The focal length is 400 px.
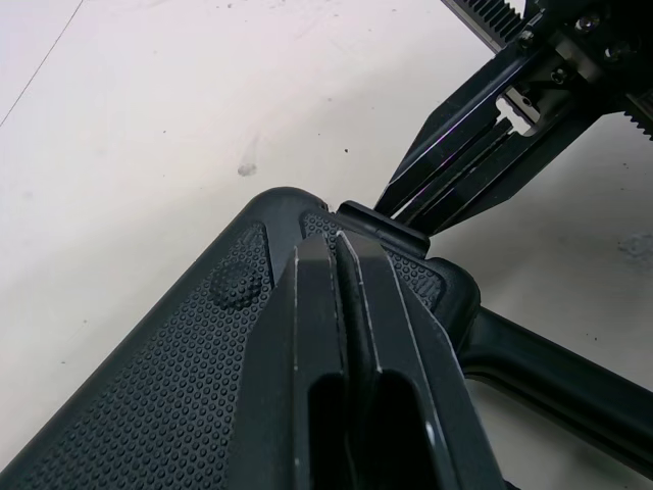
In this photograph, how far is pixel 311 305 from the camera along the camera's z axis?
0.212 feet

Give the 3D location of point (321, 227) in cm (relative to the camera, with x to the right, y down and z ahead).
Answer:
(-0.1, -0.5, 11.5)

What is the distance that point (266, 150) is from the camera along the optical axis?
0.204 m

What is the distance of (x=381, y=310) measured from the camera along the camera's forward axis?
0.064 meters

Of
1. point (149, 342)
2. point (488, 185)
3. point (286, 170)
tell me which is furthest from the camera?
point (286, 170)

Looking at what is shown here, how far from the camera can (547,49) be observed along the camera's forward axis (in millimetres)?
122

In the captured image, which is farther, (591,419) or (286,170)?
(286,170)

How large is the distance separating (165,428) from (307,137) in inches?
6.16

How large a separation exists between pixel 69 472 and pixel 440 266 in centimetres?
9.8

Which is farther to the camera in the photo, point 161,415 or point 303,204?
point 303,204

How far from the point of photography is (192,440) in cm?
8.1

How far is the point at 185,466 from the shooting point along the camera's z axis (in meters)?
0.078

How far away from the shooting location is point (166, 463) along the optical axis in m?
0.078

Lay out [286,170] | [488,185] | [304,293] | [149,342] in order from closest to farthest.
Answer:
[304,293]
[149,342]
[488,185]
[286,170]

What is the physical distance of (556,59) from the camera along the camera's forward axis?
123 mm

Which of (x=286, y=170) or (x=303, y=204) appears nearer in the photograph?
(x=303, y=204)

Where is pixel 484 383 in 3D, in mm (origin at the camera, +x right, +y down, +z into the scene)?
(50, 44, 126)

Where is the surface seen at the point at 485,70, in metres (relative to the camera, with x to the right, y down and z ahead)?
(0.051, -0.056, 0.128)

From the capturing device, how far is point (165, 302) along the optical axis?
0.100 meters

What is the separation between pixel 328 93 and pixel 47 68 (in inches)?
8.22

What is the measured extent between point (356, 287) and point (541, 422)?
0.308 feet

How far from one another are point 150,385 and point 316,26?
0.806 ft
